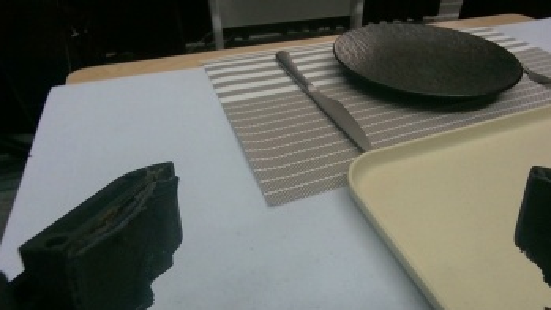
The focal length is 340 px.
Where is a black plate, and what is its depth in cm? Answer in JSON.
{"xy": [425, 60], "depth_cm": 40.8}
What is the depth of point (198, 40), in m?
1.714
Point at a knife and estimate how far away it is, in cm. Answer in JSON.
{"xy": [333, 108], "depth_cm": 32.7}
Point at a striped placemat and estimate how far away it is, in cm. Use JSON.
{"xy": [300, 152], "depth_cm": 27.6}
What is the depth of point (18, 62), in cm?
105.7
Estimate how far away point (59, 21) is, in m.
1.126
